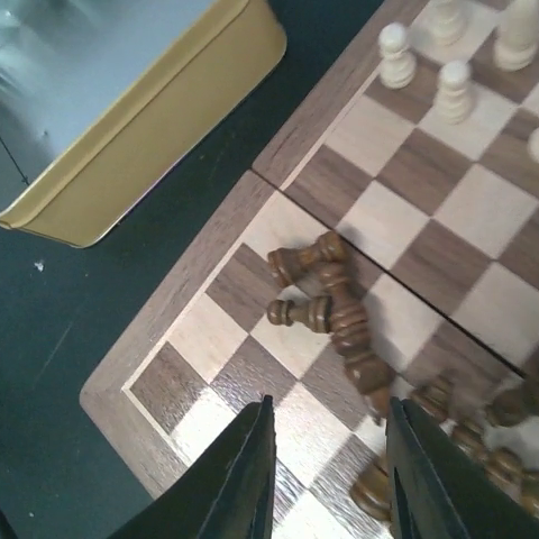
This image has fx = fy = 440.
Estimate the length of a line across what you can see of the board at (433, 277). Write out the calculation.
Real span ~ 14.8 cm
Opposite edges: (271, 145), (538, 364)
Apparent span = sqrt((538 - 271)**2 + (364 - 145)**2) = 345 px
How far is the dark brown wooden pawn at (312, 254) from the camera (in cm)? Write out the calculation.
Real span ~ 3.2 cm
Opposite edges: (272, 272), (342, 241)
Apparent span = sqrt((342 - 272)**2 + (272 - 241)**2) = 77 px
Depth = focal length * real span / apparent span = 440 * 3.2 / 77 = 18.3 cm
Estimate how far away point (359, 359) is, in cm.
16.7
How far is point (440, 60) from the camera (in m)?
0.195
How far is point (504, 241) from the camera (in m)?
0.172
